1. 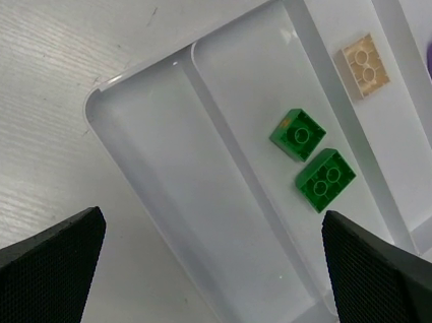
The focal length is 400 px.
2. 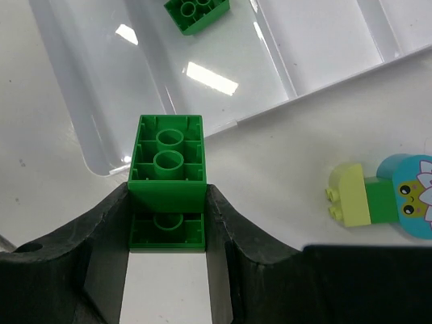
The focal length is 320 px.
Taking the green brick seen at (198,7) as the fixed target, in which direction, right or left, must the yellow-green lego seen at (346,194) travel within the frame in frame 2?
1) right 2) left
2
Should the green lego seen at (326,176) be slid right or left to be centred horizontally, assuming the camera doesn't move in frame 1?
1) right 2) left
2
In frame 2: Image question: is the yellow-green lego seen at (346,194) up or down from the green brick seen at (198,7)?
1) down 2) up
1
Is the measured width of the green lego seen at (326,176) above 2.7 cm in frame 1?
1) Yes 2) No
1
